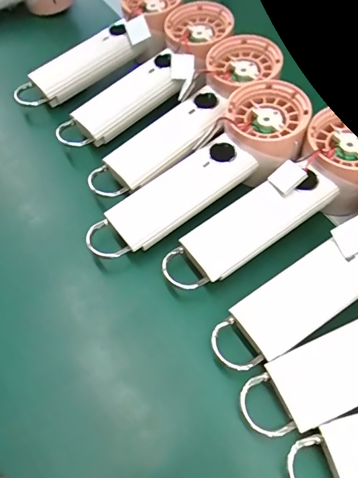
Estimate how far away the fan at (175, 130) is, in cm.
32.0
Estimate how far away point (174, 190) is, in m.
0.276
